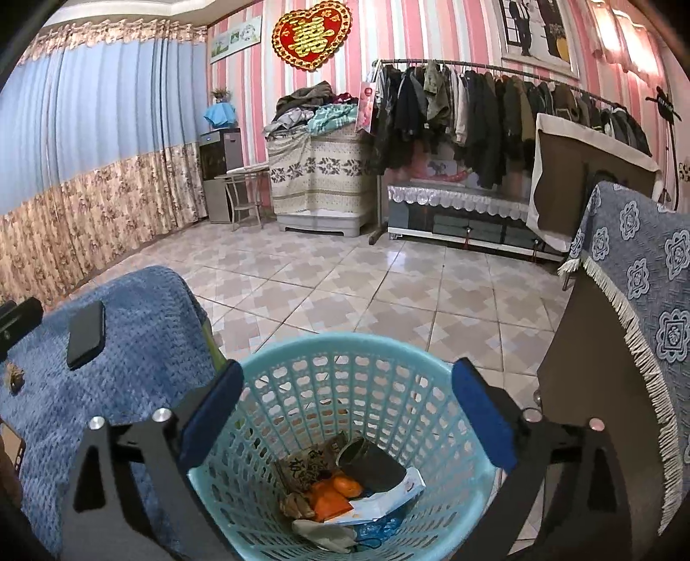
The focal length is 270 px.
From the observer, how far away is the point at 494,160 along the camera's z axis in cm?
128.6

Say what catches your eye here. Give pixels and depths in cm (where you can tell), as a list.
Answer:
- light blue plastic basket (388,371): 27.8 cm
- blue patterned cloth (638,281)

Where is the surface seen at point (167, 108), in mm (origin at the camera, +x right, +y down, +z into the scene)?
(-1850, -1806, 1831)

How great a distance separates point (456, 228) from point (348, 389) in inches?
66.45

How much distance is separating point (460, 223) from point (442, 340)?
1.042 meters

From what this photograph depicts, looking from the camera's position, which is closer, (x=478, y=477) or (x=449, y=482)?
(x=478, y=477)

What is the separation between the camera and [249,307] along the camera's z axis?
47.98 inches

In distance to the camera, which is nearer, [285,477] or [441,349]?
[285,477]

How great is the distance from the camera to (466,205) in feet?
5.293

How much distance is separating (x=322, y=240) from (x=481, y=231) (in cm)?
115.6

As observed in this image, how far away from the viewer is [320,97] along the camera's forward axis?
1654mm

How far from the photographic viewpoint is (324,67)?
5.815 ft

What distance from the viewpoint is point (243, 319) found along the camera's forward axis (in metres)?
1.139

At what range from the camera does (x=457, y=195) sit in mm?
1611

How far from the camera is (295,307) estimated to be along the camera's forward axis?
3.980 feet

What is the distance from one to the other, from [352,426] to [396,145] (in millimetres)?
1706

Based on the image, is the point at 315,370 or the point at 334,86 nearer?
the point at 315,370

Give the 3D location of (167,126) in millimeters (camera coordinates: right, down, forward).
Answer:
(-1845, -1622, 1929)
